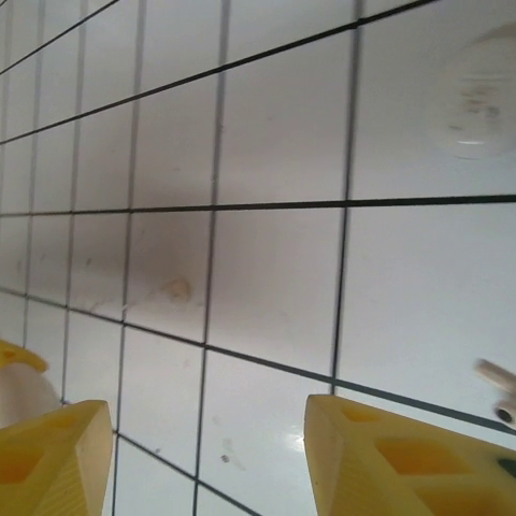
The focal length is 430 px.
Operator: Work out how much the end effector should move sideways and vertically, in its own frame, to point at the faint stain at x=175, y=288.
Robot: 19 mm to the left, 92 mm down
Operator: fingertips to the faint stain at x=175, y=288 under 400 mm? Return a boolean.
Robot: True
